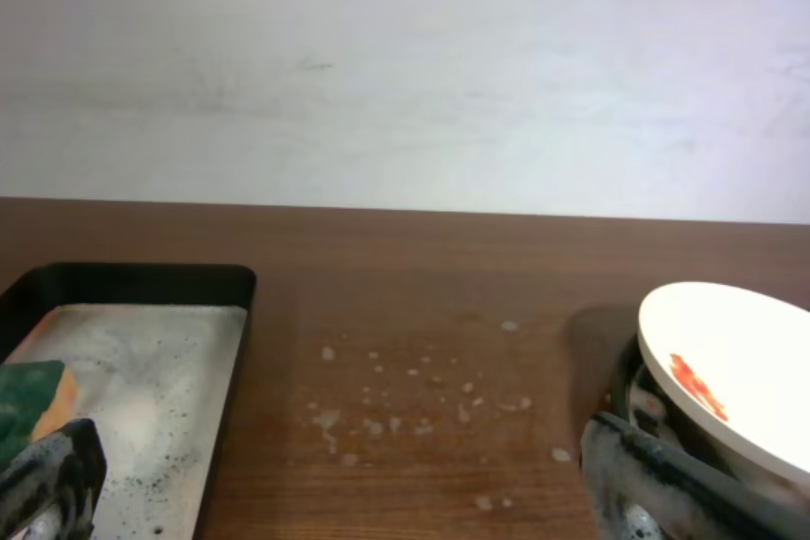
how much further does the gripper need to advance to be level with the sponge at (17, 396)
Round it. 15 cm
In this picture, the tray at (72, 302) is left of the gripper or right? left
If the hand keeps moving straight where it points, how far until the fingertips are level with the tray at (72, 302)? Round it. 28 cm
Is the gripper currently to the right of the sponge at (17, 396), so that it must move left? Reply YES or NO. YES
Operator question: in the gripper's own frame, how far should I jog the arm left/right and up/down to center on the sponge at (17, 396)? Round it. 19 cm to the left / 12 cm down
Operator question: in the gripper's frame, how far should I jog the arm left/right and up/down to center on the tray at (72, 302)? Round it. 23 cm to the left / 13 cm down
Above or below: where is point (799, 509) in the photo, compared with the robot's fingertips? below
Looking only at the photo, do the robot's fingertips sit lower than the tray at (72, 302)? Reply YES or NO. YES
